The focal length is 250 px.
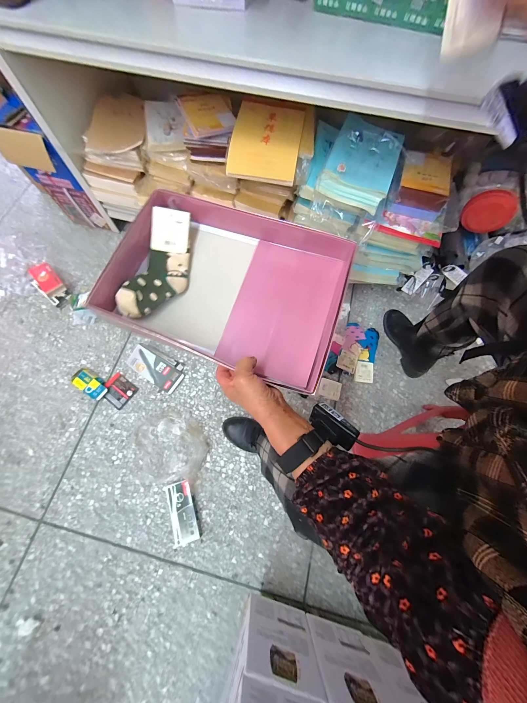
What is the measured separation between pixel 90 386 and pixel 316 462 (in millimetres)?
847

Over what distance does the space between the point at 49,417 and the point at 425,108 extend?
128.5cm

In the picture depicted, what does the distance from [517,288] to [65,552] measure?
1.252 m

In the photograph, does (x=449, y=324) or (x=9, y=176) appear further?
(x=9, y=176)

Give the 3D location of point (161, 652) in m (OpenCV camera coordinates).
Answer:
(-0.260, 0.768, 0.643)

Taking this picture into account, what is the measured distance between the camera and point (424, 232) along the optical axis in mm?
694

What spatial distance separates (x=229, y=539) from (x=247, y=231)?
81.4 cm

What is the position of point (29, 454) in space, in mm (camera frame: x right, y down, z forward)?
(-732, 323, 786)

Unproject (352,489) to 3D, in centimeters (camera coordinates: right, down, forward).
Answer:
(10.0, 15.4, 28.1)

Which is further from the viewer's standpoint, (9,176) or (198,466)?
(9,176)

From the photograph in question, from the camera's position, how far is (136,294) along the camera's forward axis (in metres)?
0.406

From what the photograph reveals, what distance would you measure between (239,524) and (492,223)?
3.776 feet

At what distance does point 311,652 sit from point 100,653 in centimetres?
57.8

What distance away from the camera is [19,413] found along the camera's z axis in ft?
2.733

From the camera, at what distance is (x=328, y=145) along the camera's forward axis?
0.718 metres

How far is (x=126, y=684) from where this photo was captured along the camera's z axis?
2.025 feet

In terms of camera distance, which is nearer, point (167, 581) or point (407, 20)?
point (407, 20)

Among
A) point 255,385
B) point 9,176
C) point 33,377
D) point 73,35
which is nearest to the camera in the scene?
point 255,385

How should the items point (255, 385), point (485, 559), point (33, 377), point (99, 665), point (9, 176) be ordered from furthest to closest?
point (9, 176)
point (33, 377)
point (99, 665)
point (255, 385)
point (485, 559)

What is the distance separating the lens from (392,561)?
222 millimetres

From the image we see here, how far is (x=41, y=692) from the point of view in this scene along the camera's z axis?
60.7 centimetres

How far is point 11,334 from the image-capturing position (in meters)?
0.936

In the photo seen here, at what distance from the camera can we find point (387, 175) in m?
0.660
